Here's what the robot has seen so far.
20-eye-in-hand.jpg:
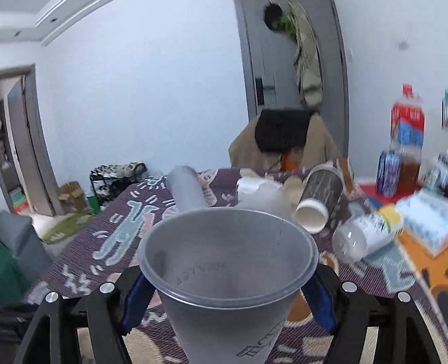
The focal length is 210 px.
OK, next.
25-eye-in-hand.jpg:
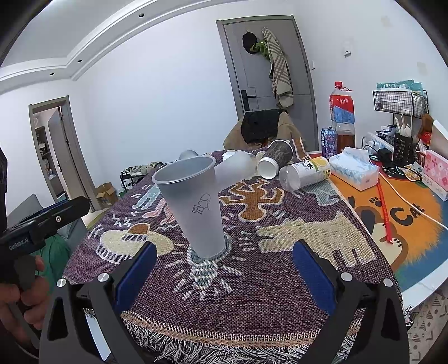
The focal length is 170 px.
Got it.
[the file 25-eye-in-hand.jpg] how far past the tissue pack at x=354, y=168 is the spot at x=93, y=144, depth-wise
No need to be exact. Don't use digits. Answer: one hundred seventy centimetres
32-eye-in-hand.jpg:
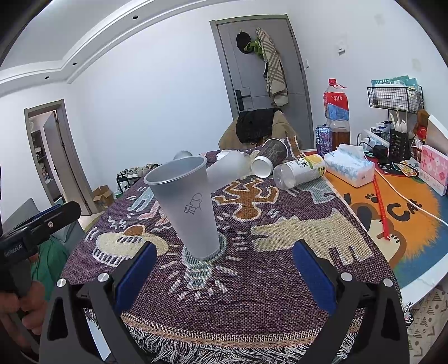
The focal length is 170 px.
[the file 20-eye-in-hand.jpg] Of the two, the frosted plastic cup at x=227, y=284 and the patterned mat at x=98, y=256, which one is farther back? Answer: the patterned mat
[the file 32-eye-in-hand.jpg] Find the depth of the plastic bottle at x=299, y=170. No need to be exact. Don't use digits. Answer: thirty-seven centimetres
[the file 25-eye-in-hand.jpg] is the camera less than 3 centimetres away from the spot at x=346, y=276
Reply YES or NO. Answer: NO
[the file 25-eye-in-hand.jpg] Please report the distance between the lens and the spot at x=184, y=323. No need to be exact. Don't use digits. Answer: seventeen centimetres
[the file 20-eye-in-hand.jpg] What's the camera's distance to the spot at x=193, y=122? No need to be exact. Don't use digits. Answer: one hundred seventy-seven centimetres
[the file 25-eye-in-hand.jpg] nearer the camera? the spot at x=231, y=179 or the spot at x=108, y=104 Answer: the spot at x=231, y=179
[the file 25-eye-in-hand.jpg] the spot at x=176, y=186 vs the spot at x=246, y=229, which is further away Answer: the spot at x=246, y=229
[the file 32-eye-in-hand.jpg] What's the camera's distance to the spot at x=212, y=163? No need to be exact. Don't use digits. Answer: sixty-eight centimetres
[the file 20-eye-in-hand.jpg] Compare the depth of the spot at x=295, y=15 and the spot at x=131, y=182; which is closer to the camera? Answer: the spot at x=295, y=15
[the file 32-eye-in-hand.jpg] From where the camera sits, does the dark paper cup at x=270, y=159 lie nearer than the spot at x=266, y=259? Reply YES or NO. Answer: NO
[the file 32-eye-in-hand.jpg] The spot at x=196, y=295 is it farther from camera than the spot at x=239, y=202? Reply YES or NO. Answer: NO
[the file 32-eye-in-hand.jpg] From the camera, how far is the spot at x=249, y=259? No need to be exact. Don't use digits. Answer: twenty-four centimetres
